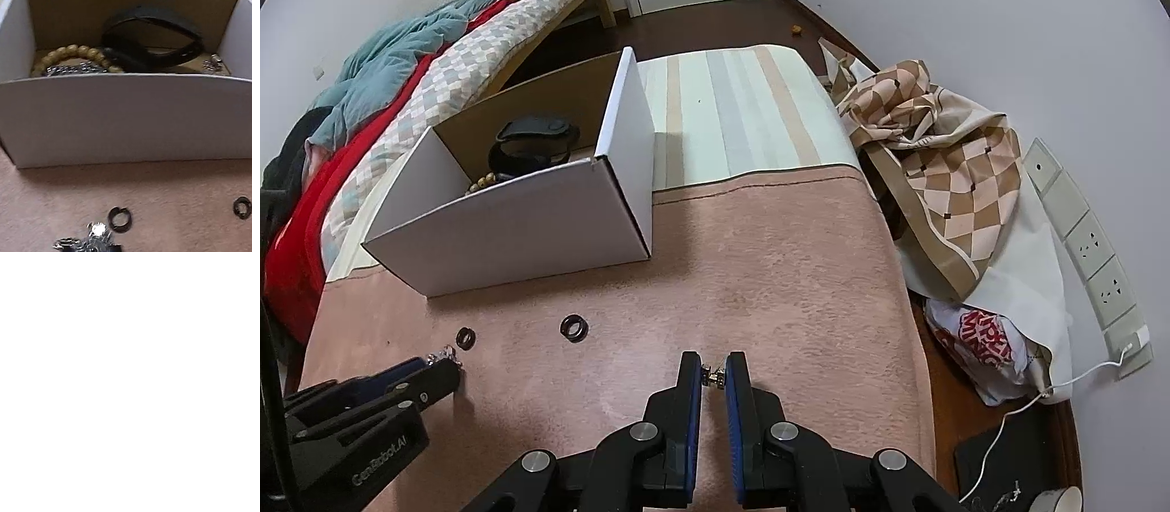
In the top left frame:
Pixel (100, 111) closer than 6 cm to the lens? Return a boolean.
False

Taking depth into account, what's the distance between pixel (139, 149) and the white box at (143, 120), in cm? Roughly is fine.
About 3 cm.

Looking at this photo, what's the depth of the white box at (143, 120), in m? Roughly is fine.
Roughly 0.12 m.

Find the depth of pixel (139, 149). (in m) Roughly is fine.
That's 0.14 m.

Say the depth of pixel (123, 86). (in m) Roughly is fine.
Approximately 0.10 m.

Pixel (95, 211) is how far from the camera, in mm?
Depth: 134 mm.

